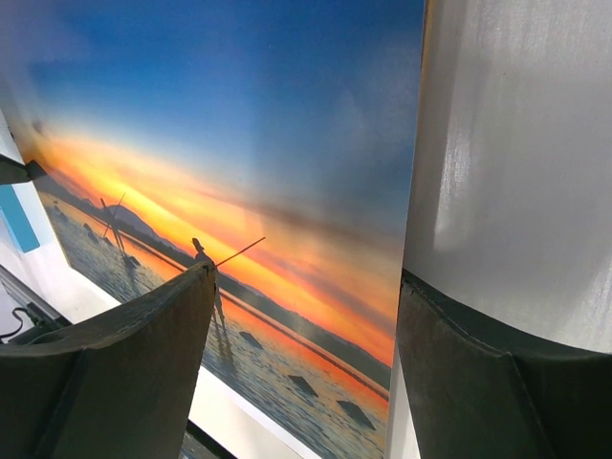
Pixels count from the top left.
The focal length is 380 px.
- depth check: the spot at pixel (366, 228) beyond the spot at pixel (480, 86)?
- yes
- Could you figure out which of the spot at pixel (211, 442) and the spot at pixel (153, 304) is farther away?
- the spot at pixel (211, 442)
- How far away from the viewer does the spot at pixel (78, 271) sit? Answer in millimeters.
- 415mm
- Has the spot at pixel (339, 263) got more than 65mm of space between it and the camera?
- yes
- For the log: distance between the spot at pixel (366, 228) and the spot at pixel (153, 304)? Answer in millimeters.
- 76mm
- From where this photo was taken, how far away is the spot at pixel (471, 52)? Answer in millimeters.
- 99mm
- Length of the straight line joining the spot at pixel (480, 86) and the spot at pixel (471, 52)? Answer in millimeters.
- 9mm
